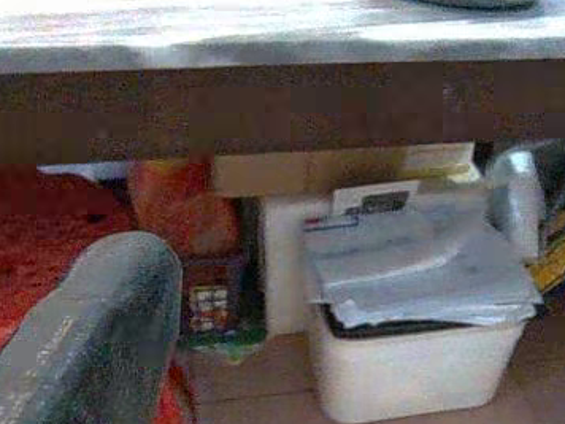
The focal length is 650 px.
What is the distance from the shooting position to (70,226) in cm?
68.6

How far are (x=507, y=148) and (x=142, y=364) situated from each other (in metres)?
1.181

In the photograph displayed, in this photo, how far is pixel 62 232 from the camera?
678mm

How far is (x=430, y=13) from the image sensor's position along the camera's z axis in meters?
0.450

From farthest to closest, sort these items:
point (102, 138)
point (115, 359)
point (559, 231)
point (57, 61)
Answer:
point (559, 231)
point (102, 138)
point (57, 61)
point (115, 359)

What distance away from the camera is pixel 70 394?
6.5 cm

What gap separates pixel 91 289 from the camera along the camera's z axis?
81 mm

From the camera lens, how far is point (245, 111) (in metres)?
0.441

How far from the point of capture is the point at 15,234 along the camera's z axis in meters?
0.674

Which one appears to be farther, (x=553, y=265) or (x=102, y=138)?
(x=553, y=265)

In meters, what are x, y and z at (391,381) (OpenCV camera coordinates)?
(0.168, 0.263, 0.976)

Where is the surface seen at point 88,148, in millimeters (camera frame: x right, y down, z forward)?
(-127, -41, 441)

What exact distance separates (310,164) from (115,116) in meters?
0.614

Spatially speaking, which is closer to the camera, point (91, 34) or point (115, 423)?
point (115, 423)

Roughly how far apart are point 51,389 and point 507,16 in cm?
45.4

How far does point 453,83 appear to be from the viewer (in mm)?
450

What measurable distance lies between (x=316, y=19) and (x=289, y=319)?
2.692 feet

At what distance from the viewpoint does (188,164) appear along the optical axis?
40.98 inches

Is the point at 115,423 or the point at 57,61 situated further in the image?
the point at 57,61

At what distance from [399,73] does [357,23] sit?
43 millimetres

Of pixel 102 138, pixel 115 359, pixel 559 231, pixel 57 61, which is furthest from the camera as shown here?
pixel 559 231

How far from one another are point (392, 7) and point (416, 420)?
771 millimetres

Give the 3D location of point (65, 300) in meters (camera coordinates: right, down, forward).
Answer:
(-0.025, 0.011, 0.078)
